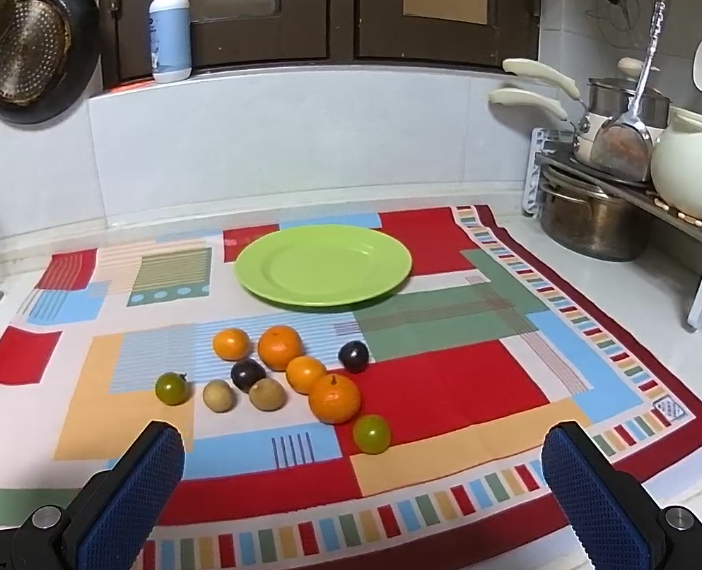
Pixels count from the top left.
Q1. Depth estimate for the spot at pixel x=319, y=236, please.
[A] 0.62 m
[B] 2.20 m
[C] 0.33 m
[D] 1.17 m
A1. [A] 0.62 m

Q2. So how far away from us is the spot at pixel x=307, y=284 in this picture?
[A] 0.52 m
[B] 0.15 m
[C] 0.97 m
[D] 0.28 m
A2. [A] 0.52 m

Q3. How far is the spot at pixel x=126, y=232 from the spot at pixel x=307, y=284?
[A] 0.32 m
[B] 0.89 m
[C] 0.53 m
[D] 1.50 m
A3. [A] 0.32 m

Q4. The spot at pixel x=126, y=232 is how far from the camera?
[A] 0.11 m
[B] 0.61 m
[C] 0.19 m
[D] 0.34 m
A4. [B] 0.61 m

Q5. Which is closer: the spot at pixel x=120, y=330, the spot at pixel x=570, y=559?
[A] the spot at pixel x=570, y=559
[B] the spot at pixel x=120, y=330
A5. [A] the spot at pixel x=570, y=559

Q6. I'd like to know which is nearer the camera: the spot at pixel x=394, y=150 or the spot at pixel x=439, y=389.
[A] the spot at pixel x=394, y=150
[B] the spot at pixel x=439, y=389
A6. [B] the spot at pixel x=439, y=389

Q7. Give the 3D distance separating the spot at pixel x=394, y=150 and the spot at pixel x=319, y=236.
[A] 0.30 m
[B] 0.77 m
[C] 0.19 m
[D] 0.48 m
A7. [C] 0.19 m

